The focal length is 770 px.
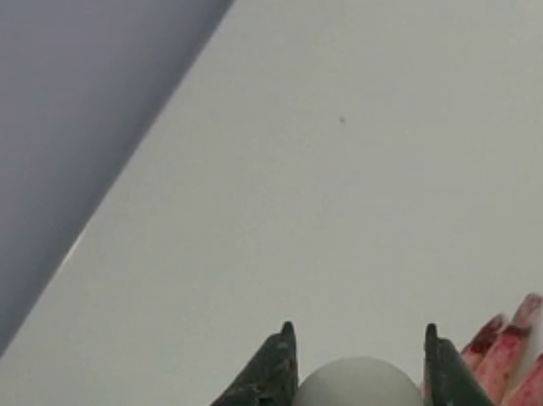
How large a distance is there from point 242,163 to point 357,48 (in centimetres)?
12.7

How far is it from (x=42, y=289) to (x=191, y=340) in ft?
0.85

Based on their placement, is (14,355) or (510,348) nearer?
(510,348)

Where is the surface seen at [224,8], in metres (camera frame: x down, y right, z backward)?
(-0.200, -0.046, -0.829)

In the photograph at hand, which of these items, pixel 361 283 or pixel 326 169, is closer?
pixel 361 283

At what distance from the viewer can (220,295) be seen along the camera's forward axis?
21.57 inches

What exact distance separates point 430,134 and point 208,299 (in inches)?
7.59

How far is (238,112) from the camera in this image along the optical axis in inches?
25.85

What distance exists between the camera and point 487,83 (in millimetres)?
496

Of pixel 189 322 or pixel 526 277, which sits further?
pixel 189 322

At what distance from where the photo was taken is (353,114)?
0.56m

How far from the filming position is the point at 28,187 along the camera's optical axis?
73.2cm

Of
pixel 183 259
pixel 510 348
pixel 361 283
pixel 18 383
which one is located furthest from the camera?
pixel 18 383

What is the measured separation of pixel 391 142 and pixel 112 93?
1.120ft

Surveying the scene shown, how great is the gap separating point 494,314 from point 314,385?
297mm

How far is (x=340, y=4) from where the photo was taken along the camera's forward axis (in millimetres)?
652

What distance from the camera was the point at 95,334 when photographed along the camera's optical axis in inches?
24.20

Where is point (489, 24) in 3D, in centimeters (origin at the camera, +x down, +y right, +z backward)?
(-12.4, 15.1, -52.6)

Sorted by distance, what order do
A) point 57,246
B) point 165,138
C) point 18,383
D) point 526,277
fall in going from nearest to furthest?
point 526,277 < point 18,383 < point 165,138 < point 57,246

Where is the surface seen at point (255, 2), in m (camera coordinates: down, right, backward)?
(-0.185, -0.012, -0.739)

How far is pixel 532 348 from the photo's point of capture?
0.37 meters

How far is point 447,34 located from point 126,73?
1.138 ft

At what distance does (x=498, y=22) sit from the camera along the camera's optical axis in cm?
52.0
